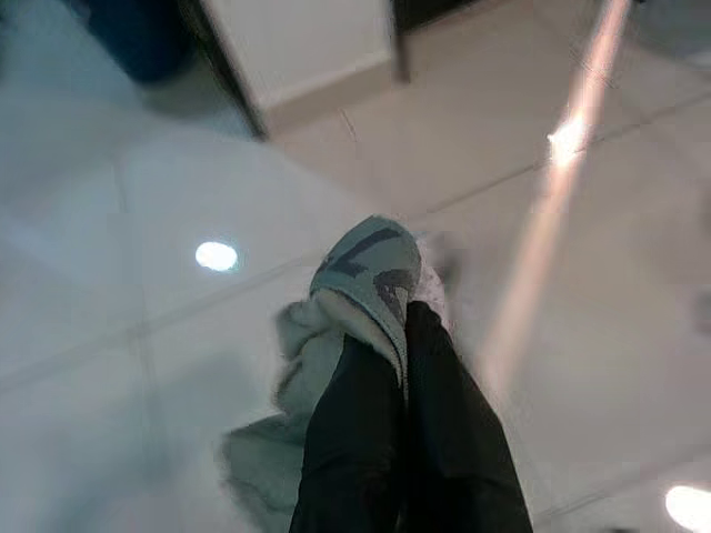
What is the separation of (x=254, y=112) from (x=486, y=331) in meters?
0.643

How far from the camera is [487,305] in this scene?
2.640 feet

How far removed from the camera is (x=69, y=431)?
81.4cm

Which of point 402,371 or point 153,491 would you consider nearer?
point 402,371

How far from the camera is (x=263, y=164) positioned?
98.3 centimetres

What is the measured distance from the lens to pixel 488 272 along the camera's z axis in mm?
828

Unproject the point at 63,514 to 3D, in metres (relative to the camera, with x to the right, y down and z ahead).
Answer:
(-0.518, 0.426, 0.781)

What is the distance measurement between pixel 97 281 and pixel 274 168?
16.98 inches

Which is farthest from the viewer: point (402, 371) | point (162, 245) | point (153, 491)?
point (162, 245)

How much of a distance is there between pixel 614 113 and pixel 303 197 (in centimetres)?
66.8

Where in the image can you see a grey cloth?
(362, 278)

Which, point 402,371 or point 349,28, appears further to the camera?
point 349,28

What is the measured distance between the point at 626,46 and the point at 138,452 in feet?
4.283

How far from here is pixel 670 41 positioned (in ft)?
3.300

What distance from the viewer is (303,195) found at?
3.064ft

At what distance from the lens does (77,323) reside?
0.884 metres

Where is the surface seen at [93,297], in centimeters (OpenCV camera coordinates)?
(-53.9, 5.7, 90.2)

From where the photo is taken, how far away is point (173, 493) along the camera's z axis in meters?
0.765
